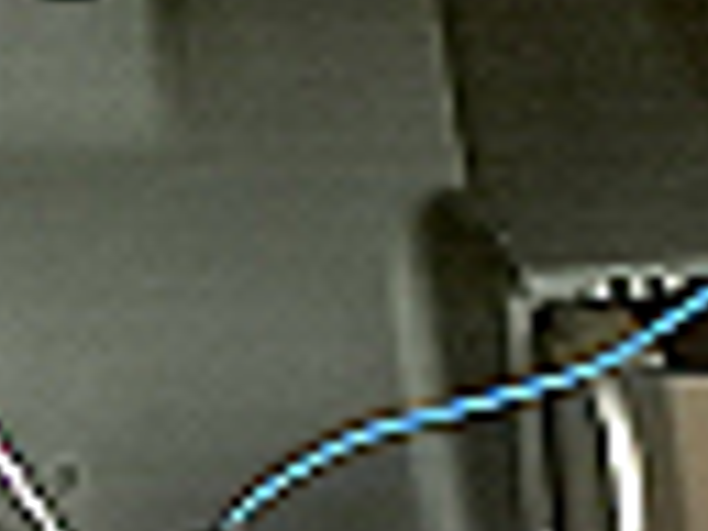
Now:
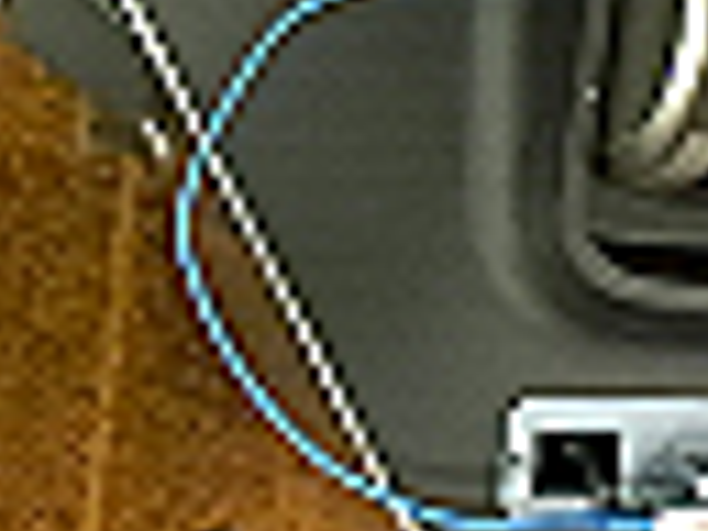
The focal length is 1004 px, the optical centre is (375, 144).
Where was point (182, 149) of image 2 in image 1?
out of view
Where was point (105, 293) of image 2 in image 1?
out of view
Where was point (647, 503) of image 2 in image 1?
out of view
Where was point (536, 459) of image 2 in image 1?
out of view
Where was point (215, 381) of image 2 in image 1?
out of view
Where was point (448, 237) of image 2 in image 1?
out of view
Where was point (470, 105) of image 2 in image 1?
out of view
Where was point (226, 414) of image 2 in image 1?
out of view
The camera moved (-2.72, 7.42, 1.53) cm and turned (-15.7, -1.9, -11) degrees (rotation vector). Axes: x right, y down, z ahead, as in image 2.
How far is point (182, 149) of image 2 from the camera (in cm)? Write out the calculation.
Match in image 1: out of view, so can't triangulate
Estimated depth ~ 40.7 cm
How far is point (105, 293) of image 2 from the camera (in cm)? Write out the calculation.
Match in image 1: out of view, so can't triangulate
Estimated depth ~ 70.6 cm
